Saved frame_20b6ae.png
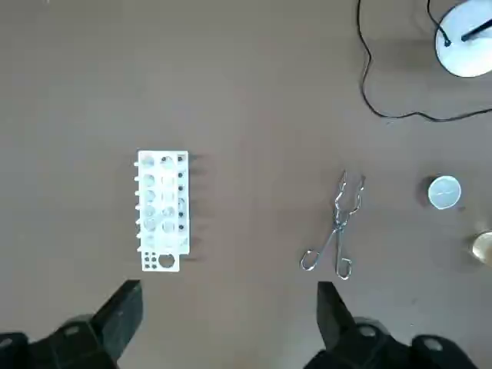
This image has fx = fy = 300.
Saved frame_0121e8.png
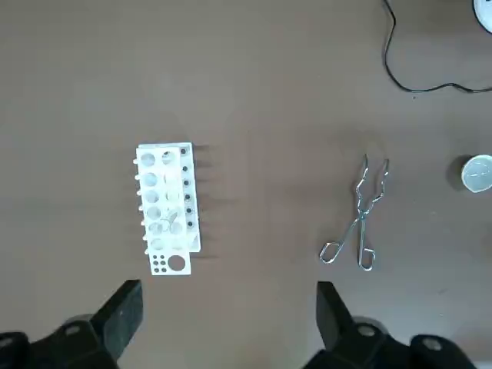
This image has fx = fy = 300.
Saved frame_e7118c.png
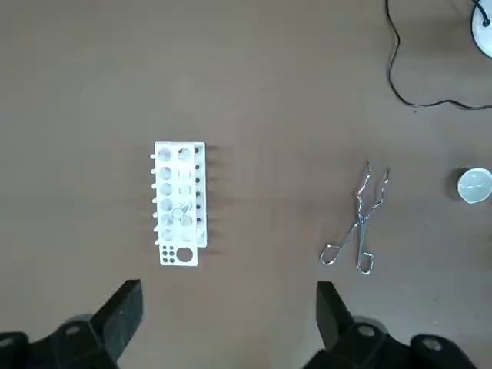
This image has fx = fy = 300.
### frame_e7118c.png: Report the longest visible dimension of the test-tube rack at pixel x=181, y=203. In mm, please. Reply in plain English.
At full length, the test-tube rack at pixel x=181, y=203 measures close to 225 mm.

